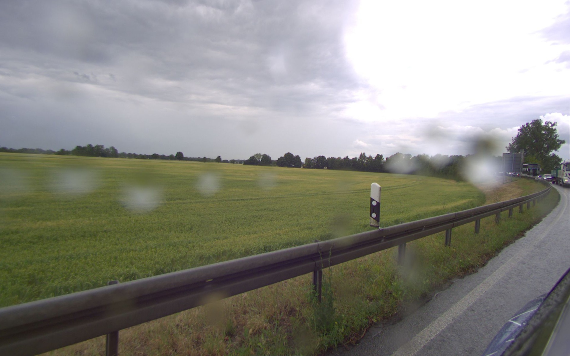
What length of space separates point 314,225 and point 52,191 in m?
21.5

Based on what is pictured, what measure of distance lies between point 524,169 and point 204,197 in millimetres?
80301

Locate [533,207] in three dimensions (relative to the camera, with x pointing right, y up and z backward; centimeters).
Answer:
(1068, -134, -1246)

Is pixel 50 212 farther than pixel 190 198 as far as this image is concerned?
No

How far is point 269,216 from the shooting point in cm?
1583

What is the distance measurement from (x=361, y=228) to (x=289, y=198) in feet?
44.8

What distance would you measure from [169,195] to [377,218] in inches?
638

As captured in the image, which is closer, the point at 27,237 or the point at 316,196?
the point at 27,237

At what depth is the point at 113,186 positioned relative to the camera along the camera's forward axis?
28645 millimetres

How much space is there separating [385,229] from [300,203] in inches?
373

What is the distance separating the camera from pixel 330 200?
81.4ft

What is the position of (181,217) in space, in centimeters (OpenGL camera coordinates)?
(-486, -200, -1441)

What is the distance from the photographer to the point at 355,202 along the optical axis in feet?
81.4

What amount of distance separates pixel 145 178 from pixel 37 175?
40.5 feet

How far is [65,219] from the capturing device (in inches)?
494

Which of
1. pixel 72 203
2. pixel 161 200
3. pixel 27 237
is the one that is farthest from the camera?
pixel 161 200

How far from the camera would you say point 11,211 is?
13880 millimetres

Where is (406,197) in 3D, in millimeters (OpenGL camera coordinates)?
(13880, -2391, -32683)

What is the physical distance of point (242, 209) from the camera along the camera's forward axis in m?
18.2

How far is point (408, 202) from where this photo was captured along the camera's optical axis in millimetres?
27011

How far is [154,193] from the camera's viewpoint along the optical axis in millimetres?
24730

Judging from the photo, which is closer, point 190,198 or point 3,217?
point 3,217

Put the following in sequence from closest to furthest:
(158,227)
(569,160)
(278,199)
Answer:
(158,227), (278,199), (569,160)
